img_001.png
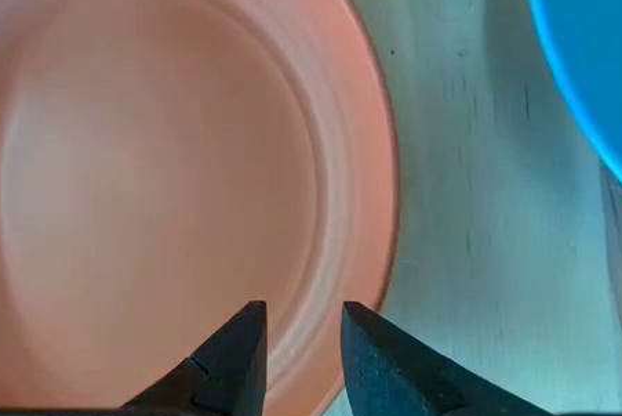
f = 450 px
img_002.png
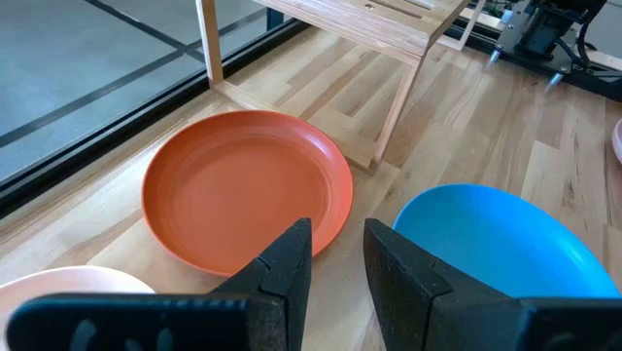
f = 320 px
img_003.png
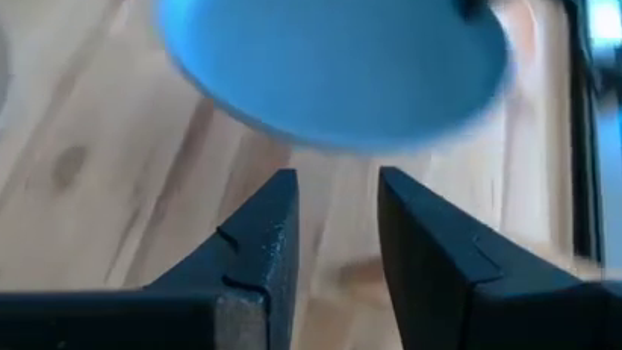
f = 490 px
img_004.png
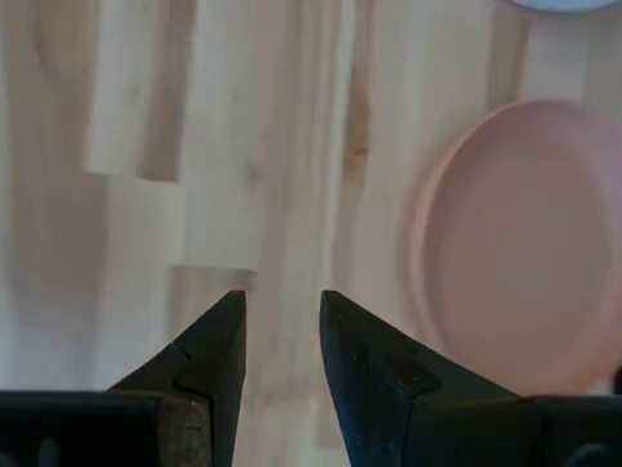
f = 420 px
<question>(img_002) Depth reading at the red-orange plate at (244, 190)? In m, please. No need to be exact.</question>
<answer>0.33 m.</answer>
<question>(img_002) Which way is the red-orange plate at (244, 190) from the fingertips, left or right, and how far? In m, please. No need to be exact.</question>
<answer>0.08 m to the left.</answer>
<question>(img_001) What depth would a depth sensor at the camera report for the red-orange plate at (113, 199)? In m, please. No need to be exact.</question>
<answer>0.17 m.</answer>
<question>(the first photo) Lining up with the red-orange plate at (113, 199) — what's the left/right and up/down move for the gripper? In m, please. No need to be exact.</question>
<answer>0.07 m to the left, 0.01 m up.</answer>
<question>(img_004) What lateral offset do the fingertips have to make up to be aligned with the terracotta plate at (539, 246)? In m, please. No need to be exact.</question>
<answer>0.18 m to the right.</answer>
